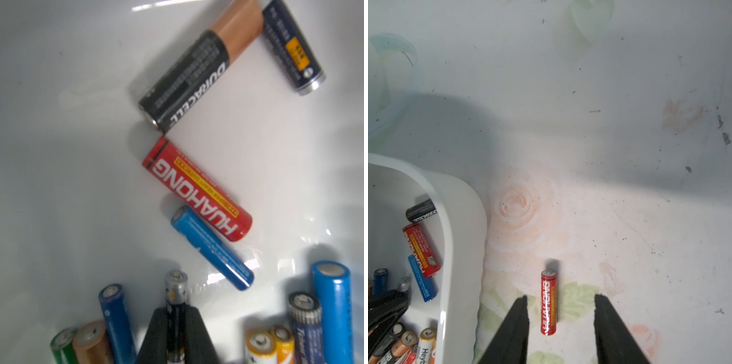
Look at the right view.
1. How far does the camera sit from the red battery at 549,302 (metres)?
Maybe 0.168 m.
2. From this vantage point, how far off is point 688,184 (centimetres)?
It's about 15.7 cm away.
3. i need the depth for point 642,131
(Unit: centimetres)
I'd estimate 16.2 cm.
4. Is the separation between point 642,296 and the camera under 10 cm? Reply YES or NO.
NO
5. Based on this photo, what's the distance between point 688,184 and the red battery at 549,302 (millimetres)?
Approximately 143 mm.
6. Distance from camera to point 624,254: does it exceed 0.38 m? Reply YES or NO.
NO
